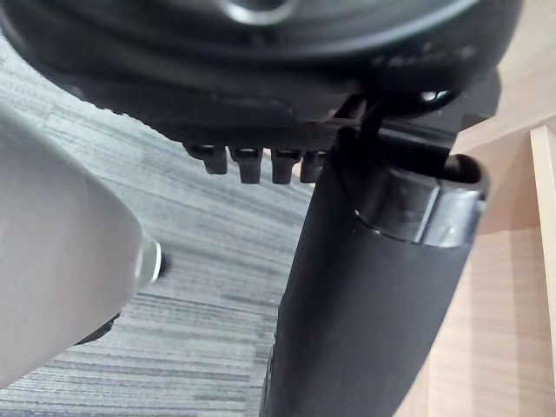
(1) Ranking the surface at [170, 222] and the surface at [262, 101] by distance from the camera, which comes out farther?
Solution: surface at [170, 222]
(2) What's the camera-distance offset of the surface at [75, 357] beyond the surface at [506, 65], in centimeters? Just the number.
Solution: 12.6
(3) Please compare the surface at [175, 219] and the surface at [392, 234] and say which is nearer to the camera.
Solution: surface at [392, 234]
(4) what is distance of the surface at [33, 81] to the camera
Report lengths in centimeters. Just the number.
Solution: 45.5
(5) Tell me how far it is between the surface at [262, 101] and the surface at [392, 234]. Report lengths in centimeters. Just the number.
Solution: 3.3
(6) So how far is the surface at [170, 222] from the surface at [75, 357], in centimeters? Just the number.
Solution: 26.5
